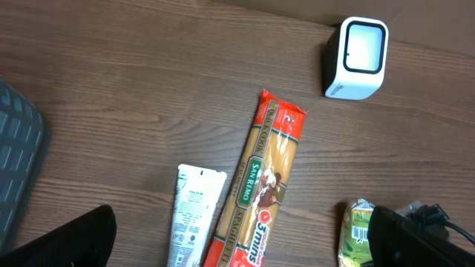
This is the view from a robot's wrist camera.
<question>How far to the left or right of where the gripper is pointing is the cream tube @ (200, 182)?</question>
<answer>That's 2.3 inches to the left.</answer>
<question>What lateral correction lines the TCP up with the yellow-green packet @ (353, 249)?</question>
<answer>My estimate is 6.9 inches to the right.</answer>
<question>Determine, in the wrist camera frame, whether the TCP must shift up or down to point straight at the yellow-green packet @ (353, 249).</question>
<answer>Camera frame says down.</answer>
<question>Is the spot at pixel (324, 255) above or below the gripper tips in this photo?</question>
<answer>The spot at pixel (324, 255) appears below the gripper tips in the photo.</answer>
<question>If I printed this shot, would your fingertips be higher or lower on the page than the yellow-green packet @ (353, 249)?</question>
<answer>The fingertips are higher in the shot.</answer>
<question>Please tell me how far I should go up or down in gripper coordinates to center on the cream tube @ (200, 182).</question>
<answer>The gripper should go 6.1 inches down.</answer>
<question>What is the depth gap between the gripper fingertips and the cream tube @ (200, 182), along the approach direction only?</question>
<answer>Approx. 9.0 inches.</answer>
